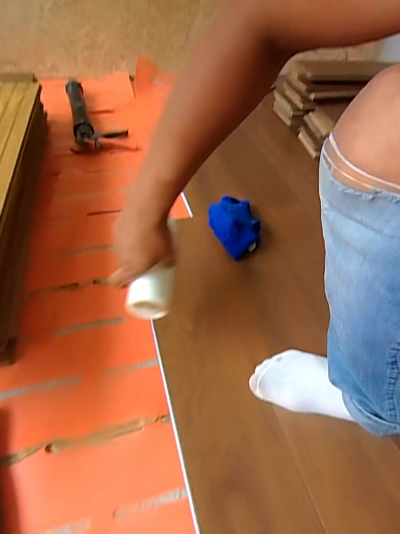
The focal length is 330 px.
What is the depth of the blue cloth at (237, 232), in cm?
77.8
